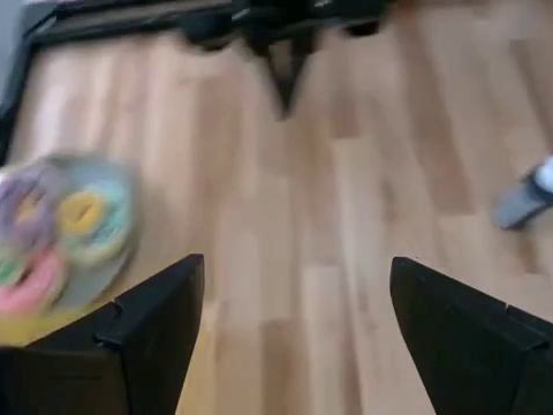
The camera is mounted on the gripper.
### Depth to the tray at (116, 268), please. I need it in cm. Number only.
37.6

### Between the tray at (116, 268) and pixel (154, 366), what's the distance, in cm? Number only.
33.8

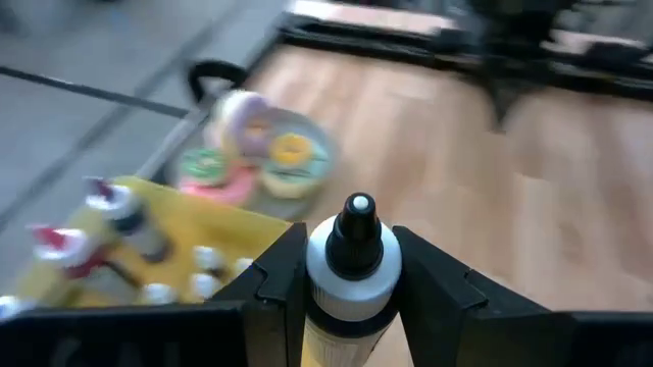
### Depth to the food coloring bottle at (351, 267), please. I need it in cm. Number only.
8.1

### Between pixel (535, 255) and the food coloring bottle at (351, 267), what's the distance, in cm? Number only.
33.3

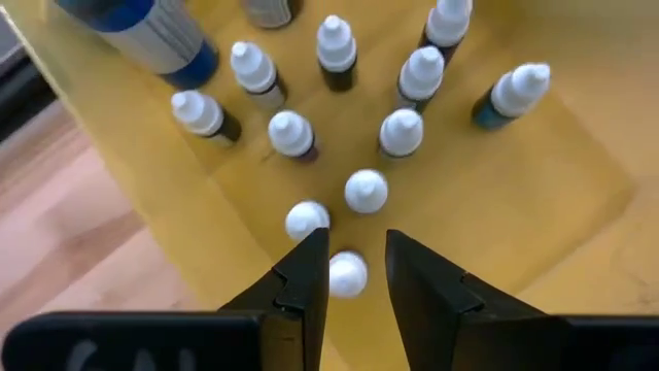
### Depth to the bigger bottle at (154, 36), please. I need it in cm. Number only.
13.6

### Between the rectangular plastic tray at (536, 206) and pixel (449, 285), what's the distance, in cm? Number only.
12.1

